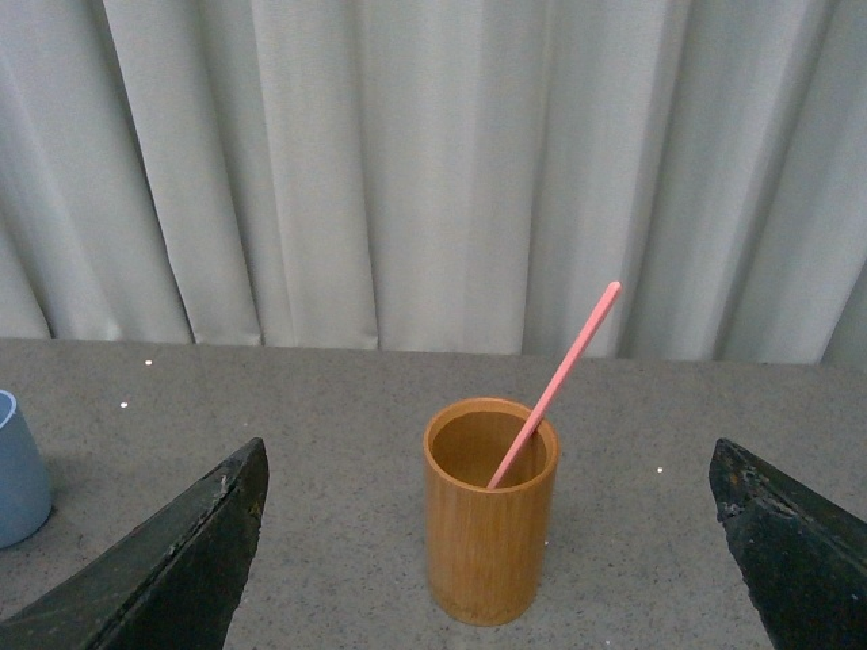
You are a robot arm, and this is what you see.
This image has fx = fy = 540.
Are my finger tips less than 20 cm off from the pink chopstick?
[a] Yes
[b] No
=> [b]
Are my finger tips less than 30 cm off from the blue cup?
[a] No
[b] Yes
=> [a]
